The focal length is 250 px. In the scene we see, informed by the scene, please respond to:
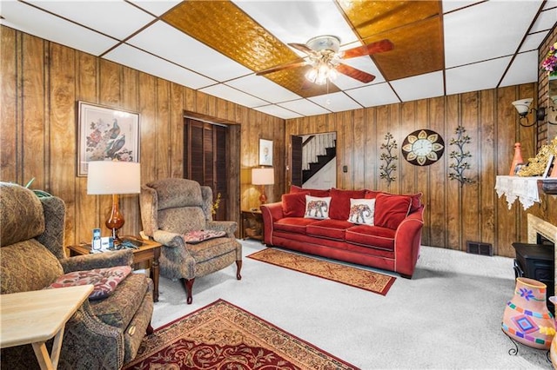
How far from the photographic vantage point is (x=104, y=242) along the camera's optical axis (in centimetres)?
237

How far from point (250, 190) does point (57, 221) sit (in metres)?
3.40

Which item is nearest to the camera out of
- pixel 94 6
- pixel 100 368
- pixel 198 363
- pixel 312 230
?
pixel 100 368

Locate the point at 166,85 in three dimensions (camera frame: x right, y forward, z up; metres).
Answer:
(-1.56, 3.53, 1.39)

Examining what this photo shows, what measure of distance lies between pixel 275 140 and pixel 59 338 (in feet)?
16.4

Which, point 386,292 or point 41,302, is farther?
point 386,292

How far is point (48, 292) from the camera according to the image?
112cm

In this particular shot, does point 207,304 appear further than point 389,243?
No

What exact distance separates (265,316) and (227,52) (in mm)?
2652

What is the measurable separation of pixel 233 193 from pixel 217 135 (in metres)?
1.14

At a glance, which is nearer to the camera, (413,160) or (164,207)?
(164,207)

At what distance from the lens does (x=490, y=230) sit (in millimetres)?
3932

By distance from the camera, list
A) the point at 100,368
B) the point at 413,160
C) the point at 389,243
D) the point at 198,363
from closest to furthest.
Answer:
the point at 100,368 → the point at 198,363 → the point at 389,243 → the point at 413,160

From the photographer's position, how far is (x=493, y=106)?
12.8 ft

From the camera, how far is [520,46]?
2.58 meters

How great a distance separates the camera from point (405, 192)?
15.1 ft

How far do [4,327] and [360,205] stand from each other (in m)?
3.66

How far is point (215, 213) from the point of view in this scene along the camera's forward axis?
4.66 meters

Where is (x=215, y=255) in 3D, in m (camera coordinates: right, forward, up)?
(-0.67, 2.68, -0.75)

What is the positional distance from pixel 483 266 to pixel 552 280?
1446 millimetres

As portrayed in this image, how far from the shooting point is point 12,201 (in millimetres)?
1468

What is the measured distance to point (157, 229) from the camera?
9.36 feet

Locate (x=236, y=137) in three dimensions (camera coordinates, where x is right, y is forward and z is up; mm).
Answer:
(-797, 4785, 896)
